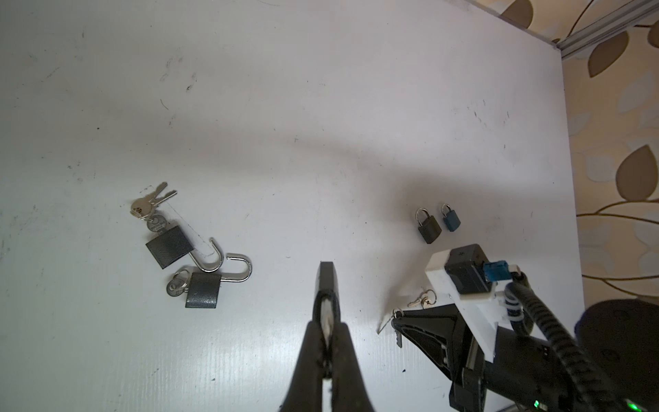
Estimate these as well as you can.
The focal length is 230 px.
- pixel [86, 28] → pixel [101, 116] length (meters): 0.08
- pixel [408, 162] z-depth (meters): 0.36
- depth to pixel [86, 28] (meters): 0.23
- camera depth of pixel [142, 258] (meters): 0.23
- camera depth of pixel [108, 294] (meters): 0.22
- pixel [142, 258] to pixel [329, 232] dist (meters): 0.20
